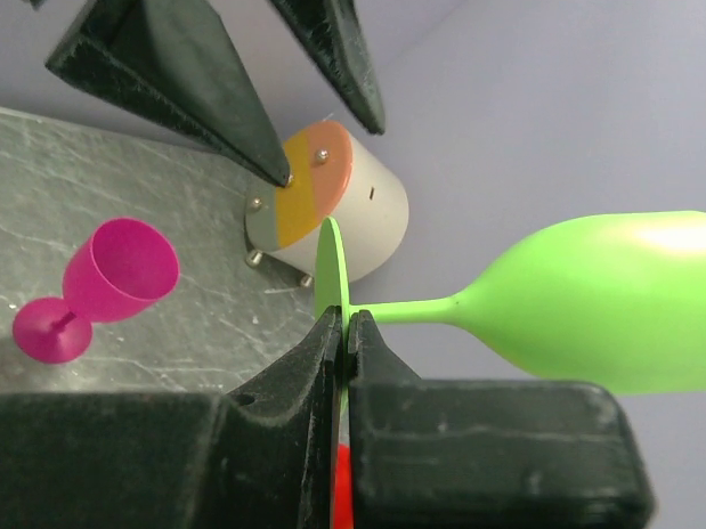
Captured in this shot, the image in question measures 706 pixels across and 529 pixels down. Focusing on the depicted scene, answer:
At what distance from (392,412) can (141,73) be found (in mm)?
139

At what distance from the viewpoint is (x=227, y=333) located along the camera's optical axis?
66.6 centimetres

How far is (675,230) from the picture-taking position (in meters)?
0.167

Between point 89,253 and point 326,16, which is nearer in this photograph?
point 326,16

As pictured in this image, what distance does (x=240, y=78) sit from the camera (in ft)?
0.532

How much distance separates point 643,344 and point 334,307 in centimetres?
11.2

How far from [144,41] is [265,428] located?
0.132 meters

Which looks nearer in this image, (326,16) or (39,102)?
(326,16)

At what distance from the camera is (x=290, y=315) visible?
79.6cm

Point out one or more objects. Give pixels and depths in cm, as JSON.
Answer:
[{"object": "bowl", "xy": [608, 298], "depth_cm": 15.8}]

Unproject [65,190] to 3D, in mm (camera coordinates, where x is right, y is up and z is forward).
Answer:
(-362, 93, 570)

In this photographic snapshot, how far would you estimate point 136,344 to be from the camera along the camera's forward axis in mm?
547

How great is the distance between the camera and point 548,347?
0.545 feet

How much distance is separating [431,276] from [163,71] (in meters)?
0.750

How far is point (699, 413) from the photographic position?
0.635m

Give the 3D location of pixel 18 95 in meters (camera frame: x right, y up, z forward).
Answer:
(-0.433, 0.220, 0.587)

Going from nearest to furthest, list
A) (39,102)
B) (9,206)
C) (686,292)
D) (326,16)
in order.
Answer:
(326,16), (686,292), (9,206), (39,102)

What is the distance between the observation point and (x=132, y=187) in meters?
0.657
